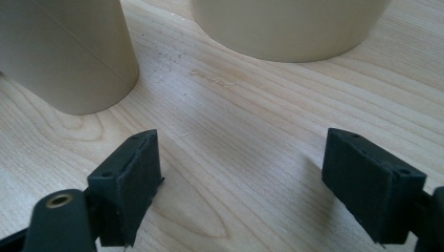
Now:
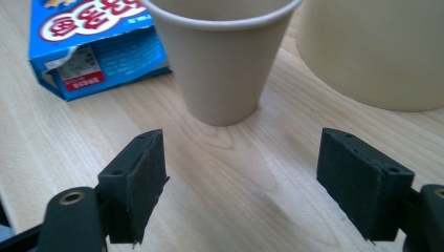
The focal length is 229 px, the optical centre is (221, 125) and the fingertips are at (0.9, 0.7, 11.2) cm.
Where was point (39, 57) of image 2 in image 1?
out of view
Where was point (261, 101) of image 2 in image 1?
[142, 76]
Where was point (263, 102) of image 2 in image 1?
[144, 76]
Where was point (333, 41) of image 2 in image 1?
out of view
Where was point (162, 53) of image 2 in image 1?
out of view
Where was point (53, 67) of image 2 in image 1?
out of view
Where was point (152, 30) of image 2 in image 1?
out of view
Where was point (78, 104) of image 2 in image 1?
out of view
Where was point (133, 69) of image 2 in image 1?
out of view
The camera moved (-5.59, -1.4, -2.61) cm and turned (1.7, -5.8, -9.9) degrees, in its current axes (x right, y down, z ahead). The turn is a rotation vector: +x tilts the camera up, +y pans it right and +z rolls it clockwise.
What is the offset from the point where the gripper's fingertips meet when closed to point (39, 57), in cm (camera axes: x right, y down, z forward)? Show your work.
Match in image 1: out of view, so can't triangulate
Estimated depth ≈ 13.1 cm
Right of the camera ≈ -10.6 cm
Down from the camera ≈ -3.9 cm
Offset = (right, down, depth) - fingertips = (-10.6, -3.9, 13.1) - (0.9, 0.7, 11.2) = (-11.5, -4.6, 1.9) cm
Would the fingertips close on that exact spot? no
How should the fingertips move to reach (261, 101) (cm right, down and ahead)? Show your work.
Match in image 1: (142, 76)
Lens distortion: small
With the camera's turn undone = (142, 76) rotated by (-1.7, 5.8, 9.9) degrees = (176, 74)
Disparity in x = 176 - 261 = -85 px
Pixels from centre = 176 - 221 = -45 px
Depth = (focal length * move right - pixels from centre * move ahead) / disparity = (229 * (-5.59) - (-45) * (-2.61)) / (-85) = (-1280.11 - 117.45) / (-85) = -1397.56 / (-85) = 16.4 cm
Right of the camera = (x - centre x) * depth / focal length = (261 - 221) * 16.4 / 229 = 2.9 cm
Down from the camera = (y - centre y) * depth / focal length = (101 - 125) * 16.4 / 229 = -1.7 cm
Offset = (right, down, depth) - fingertips = (2.9, -1.7, 16.4) - (0.9, 0.7, 11.2) = (2.0, -2.4, 5.2) cm
Would the fingertips close on that exact spot? no
